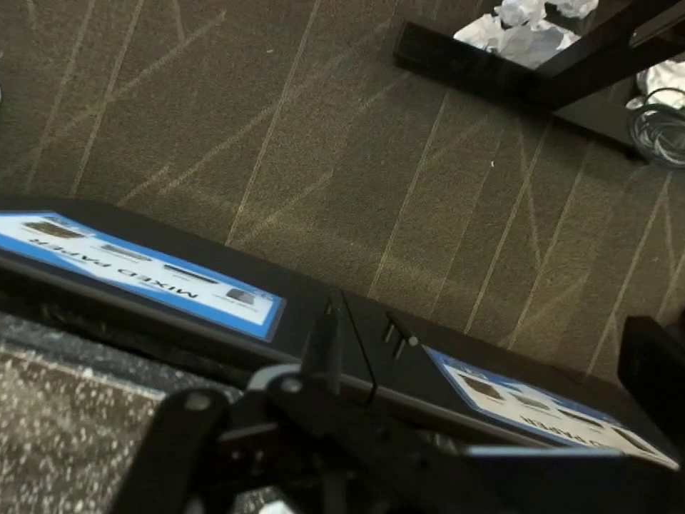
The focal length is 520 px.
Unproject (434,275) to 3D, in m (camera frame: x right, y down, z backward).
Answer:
(0.196, 0.039, -1.104)

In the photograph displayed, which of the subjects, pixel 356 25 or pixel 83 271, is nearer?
pixel 83 271

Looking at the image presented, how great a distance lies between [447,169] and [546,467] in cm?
103.7

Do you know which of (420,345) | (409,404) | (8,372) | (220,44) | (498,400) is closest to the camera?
(8,372)

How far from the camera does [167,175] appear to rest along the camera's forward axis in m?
1.065

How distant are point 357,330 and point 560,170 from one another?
711 mm

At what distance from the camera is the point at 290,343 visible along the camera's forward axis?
0.455 m

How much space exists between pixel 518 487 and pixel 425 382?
425 millimetres

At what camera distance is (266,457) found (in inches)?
4.51

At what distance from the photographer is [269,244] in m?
1.081

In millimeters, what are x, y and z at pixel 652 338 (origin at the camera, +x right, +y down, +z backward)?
(85, 22, -137)

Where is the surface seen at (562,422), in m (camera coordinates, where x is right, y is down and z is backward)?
(0.233, 0.176, -0.536)

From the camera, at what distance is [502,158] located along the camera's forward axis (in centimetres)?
108.8

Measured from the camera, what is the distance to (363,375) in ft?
1.430

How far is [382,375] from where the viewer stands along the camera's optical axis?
1.508 ft

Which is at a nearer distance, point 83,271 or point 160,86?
point 83,271

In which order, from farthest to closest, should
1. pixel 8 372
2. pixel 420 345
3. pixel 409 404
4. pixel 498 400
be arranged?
1. pixel 420 345
2. pixel 498 400
3. pixel 409 404
4. pixel 8 372

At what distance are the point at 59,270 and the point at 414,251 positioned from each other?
2.541ft

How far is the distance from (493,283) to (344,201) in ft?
1.205

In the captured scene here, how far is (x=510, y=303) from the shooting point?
111.8 centimetres

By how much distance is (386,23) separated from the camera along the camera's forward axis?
105.5 cm

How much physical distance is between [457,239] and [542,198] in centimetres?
20.6
